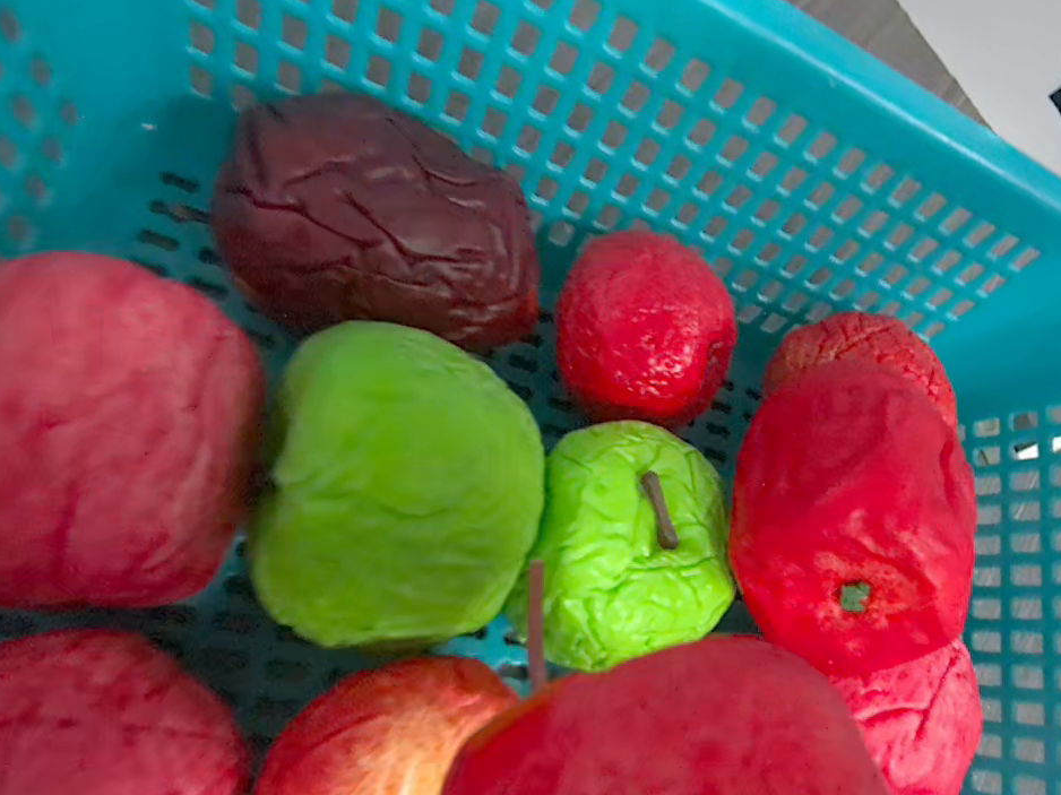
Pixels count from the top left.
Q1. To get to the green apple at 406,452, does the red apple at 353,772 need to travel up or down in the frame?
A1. up

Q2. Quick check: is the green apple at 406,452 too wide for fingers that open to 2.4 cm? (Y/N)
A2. Y

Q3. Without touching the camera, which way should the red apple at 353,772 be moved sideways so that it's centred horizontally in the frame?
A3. right

